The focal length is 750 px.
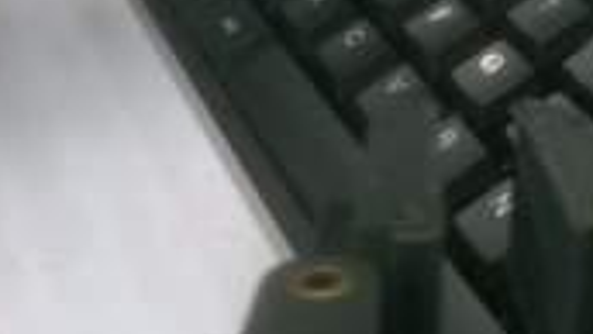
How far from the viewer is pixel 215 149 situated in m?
0.20

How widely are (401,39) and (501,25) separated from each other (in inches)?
0.91

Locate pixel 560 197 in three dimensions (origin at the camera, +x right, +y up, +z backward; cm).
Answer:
(2.8, -0.3, -7.7)

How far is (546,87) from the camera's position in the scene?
15.0 cm

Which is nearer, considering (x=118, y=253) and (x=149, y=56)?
(x=118, y=253)

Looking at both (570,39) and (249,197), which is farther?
(249,197)

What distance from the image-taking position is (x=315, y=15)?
181 mm

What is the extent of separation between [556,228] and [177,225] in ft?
0.40

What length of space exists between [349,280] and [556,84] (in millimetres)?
98

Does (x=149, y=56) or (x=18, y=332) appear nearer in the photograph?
(x=18, y=332)

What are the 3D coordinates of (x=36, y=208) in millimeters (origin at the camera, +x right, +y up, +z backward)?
(-65, -10, -205)

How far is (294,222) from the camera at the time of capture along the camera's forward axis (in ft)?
0.51

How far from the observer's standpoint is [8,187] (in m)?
0.21

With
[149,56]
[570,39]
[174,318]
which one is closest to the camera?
[570,39]

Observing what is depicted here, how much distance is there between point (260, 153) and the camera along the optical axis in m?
0.17

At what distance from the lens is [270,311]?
6.7 cm

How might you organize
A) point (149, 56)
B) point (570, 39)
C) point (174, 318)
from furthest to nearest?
point (149, 56) → point (174, 318) → point (570, 39)

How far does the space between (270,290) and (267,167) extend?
99mm

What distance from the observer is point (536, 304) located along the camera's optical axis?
88 millimetres

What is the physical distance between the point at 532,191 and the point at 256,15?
11.6 cm

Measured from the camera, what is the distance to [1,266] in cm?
19.9

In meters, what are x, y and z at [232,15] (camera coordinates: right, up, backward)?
(-0.016, 0.039, -0.193)

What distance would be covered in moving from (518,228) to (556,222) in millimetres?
18
